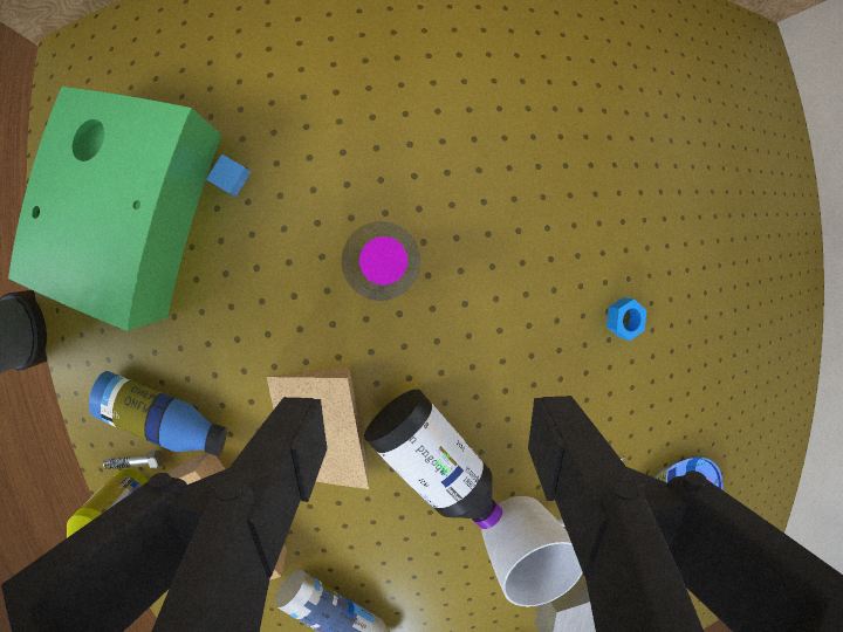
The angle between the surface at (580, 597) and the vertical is 1 degree.
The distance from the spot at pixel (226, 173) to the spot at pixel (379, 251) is 7.4 inches.
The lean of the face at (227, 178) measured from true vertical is 90 degrees.
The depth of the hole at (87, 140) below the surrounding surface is 0.7 inches.
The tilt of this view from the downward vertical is 11 degrees.
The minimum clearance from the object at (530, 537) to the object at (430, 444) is 0.5 inches.
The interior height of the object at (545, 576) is 3.8 inches.
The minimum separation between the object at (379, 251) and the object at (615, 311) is 8.6 inches.
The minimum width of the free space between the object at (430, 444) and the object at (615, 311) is 7.5 inches.
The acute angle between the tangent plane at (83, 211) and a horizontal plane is 0 degrees.
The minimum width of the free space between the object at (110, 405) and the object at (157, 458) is 1.0 inches.
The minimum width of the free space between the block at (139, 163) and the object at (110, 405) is 2.7 inches.
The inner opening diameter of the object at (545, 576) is 3.3 inches.
